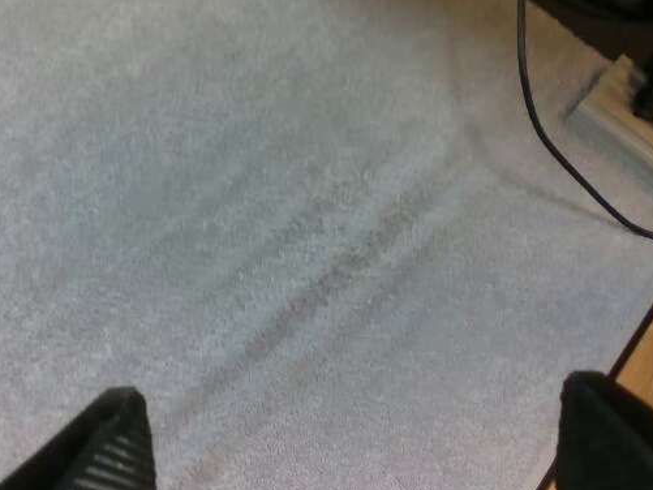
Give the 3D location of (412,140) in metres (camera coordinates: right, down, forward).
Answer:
(0.059, -0.072, 0.547)

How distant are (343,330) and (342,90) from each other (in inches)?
7.33

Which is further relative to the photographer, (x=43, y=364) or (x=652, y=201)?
(x=652, y=201)

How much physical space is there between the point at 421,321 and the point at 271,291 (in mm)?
91

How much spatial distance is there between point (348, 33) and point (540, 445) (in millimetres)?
319

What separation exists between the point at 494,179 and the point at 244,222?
18.5 centimetres

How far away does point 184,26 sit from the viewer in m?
0.543

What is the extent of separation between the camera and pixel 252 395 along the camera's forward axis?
16.39 inches

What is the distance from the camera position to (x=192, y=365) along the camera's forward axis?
416 millimetres

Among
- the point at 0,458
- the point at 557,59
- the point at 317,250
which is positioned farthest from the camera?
the point at 557,59

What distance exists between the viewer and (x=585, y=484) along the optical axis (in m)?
0.095

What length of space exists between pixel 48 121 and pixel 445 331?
266 mm

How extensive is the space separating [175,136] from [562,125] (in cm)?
29.2

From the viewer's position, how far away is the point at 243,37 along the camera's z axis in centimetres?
55.3

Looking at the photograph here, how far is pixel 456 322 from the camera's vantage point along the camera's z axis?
47.8 cm

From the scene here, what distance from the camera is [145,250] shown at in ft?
1.457

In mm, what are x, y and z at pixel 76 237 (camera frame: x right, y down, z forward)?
(-137, -4, 437)

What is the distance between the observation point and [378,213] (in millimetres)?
504

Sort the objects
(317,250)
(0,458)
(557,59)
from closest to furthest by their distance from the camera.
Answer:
(0,458) → (317,250) → (557,59)

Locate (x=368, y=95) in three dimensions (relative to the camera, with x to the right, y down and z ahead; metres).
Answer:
(0.029, -0.105, 0.557)

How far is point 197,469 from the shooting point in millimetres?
389

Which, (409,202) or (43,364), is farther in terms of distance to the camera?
(409,202)

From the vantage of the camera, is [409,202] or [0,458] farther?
[409,202]
